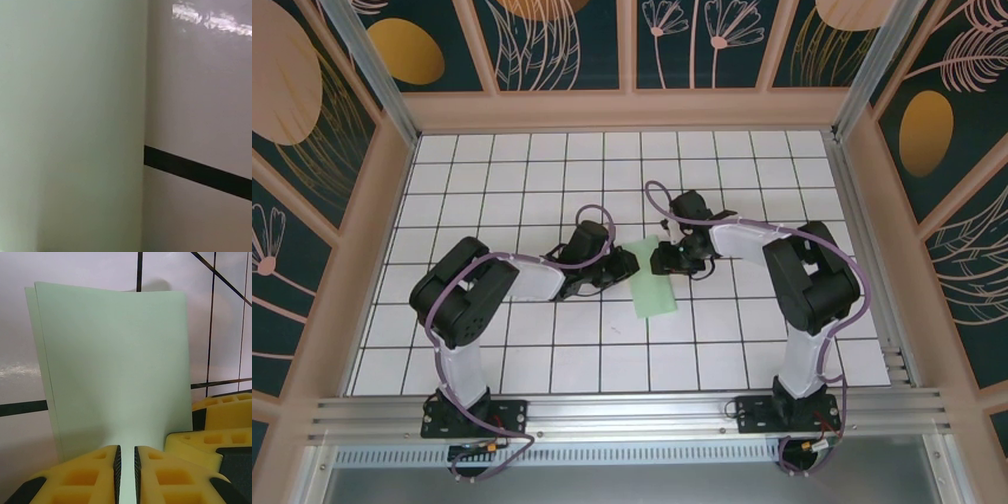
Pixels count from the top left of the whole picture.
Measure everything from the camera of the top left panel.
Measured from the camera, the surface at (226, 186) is 3.1 inches away.
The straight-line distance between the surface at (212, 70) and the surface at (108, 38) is 0.7 inches.
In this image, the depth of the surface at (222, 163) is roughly 3.0 inches.
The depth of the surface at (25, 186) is 3.6 inches.
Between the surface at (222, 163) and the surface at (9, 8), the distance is 1.9 inches.
